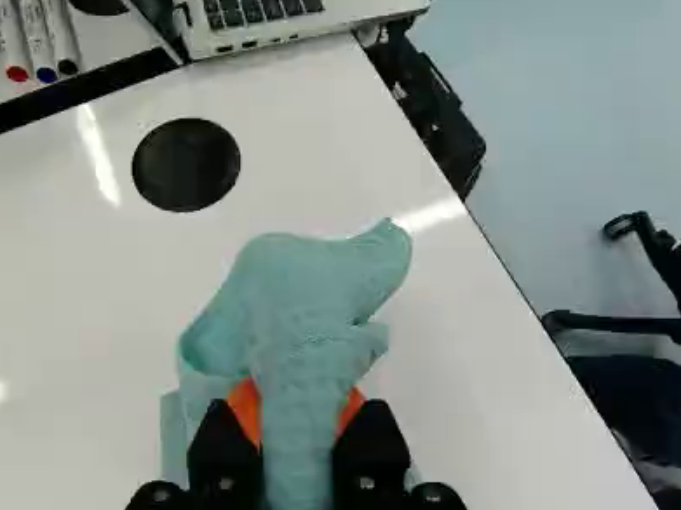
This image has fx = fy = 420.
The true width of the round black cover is 9 cm.
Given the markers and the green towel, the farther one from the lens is the markers.
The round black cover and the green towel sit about 25 cm from each other.
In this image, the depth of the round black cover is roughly 34 cm.
